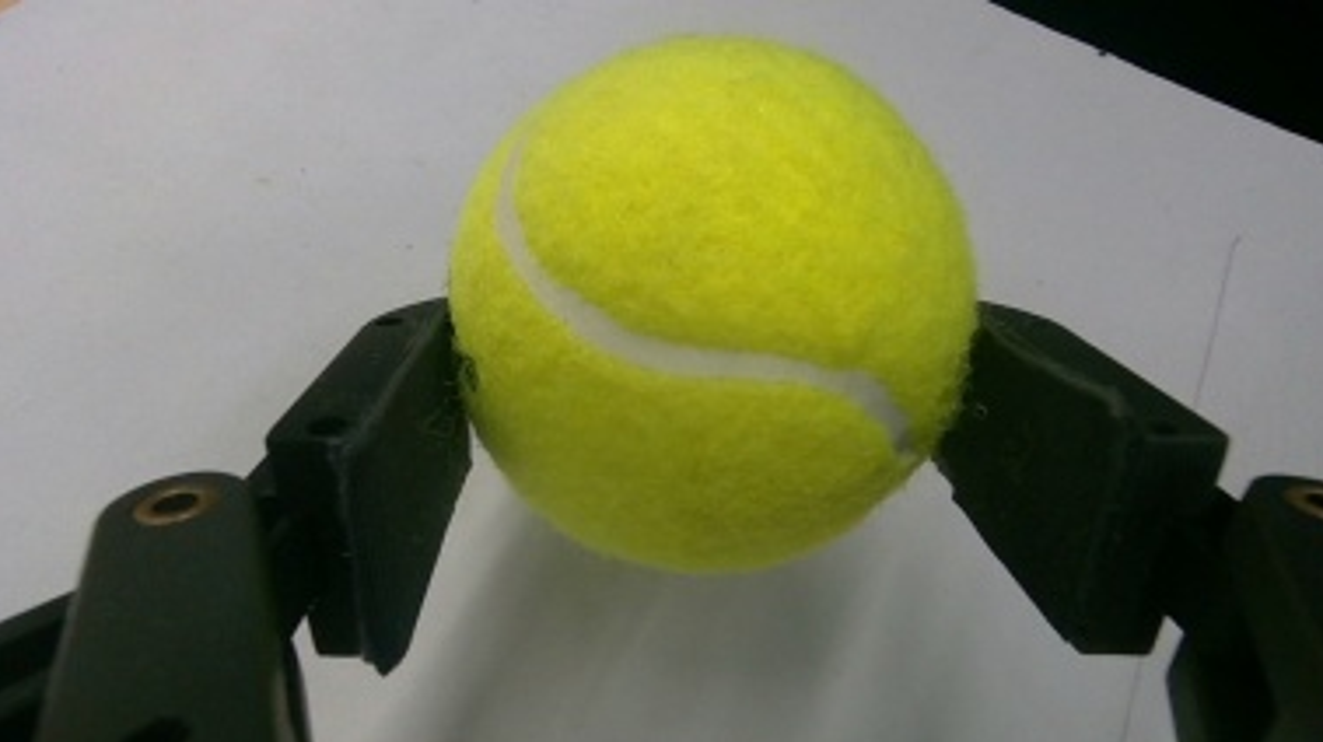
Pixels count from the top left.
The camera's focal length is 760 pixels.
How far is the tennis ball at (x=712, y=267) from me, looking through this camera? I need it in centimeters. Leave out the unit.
6.5

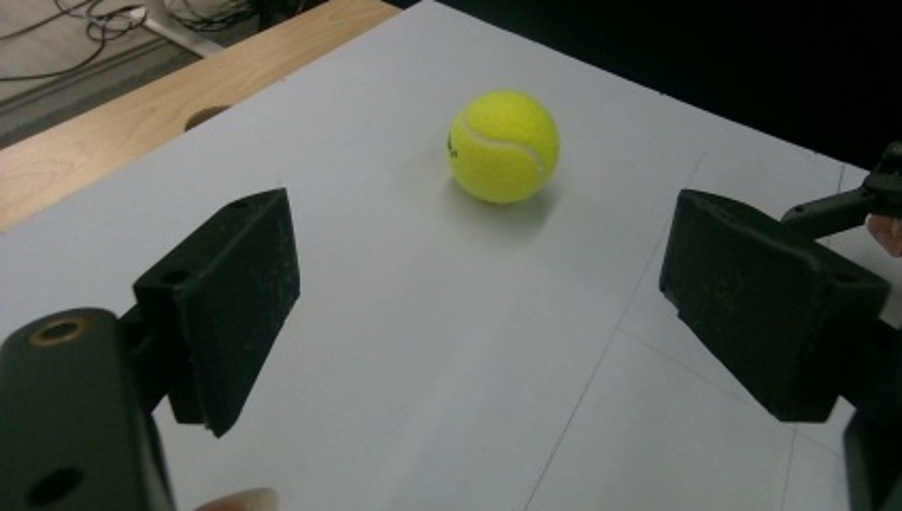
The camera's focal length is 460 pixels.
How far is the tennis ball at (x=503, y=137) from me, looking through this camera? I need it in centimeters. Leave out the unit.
24.7

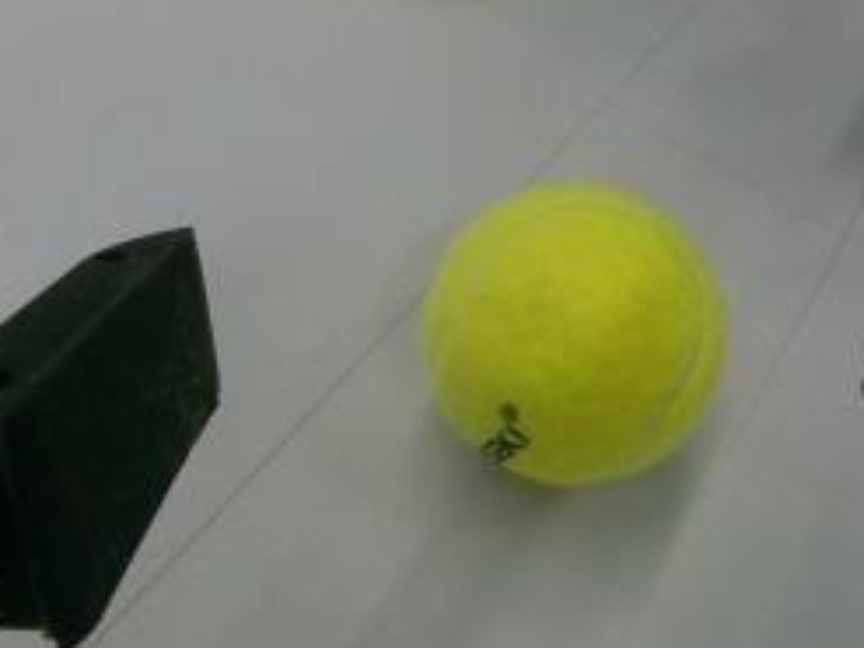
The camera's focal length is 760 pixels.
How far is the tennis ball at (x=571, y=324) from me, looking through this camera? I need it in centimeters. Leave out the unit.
14.0

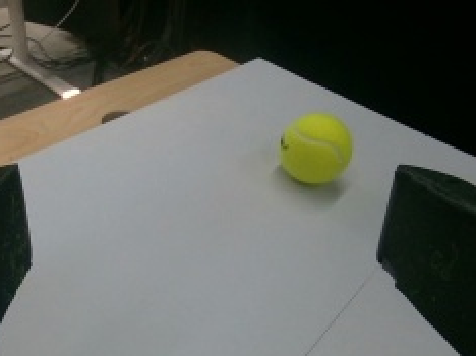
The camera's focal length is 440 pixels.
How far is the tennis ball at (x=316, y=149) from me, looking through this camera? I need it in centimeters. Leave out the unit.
38.9

